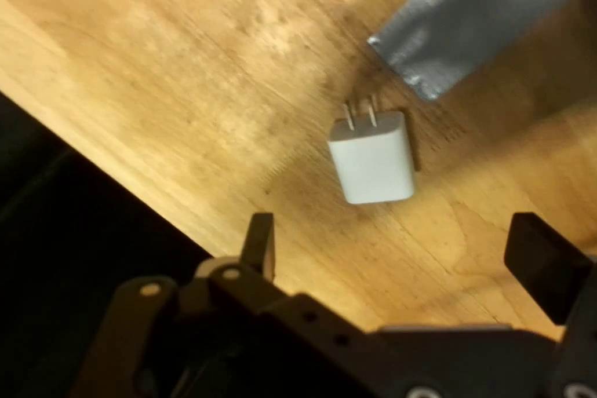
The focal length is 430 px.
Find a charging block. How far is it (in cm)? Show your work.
Location: (367, 142)
Opposite edges: (367, 120), (376, 202)
Span in the image = sqrt((376 - 367)^2 + (202 - 120)^2) = 82 px
Actual span ≈ 4.7 cm
Distance = focal length * actual span / span in the image = 430 * 4.7 / 82 = 24.6 cm
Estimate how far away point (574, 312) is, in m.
0.091
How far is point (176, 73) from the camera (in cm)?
25.9
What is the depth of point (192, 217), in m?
0.332
